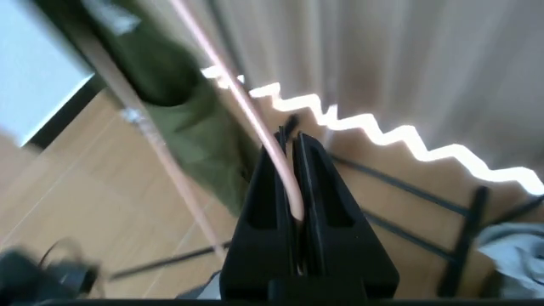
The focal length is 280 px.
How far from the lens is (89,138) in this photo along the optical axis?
151.2 cm

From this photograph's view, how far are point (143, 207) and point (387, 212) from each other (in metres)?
1.035

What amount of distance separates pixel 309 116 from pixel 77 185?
1216 mm

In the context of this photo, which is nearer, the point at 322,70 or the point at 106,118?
the point at 322,70

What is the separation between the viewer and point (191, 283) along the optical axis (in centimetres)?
105.2

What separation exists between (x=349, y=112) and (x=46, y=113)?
67.63 inches

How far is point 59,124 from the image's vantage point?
1.645 meters

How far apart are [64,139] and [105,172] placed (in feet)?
1.340

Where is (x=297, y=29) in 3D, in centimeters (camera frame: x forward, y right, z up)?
(88.8, 9.1, 39.7)

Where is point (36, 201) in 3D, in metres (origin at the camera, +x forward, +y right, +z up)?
(1.433, -1.216, -0.250)

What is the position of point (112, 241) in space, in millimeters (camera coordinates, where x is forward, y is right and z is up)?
(1233, -702, -397)

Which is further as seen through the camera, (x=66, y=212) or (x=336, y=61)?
(x=66, y=212)

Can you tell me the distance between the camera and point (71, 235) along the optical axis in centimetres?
129.9

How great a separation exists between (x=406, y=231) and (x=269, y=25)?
84.1 cm

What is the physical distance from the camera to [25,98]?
1.515m

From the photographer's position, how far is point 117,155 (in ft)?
4.653

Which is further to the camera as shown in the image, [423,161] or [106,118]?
[106,118]

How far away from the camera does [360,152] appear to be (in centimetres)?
110.3

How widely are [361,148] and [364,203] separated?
22.4 centimetres

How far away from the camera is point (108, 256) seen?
1211mm

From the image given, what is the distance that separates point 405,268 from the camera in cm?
89.8
